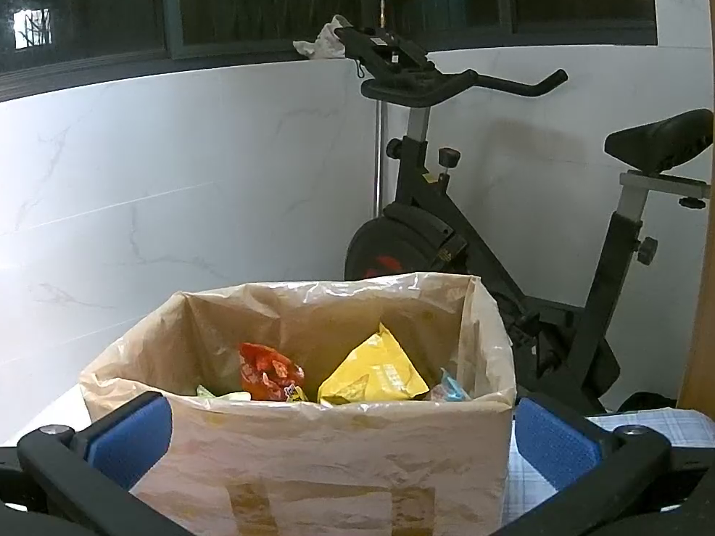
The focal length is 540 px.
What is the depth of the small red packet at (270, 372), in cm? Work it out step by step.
True size: about 5.4 cm
Endpoints: (241, 372), (303, 372)
Size in the image = 303 - 241 = 62 px
Depth = focal length * true size / size in the image = 540 * 5.4 / 62 = 47.0 cm
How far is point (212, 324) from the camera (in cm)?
54.5
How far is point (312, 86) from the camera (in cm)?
161.2
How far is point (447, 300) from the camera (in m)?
0.493
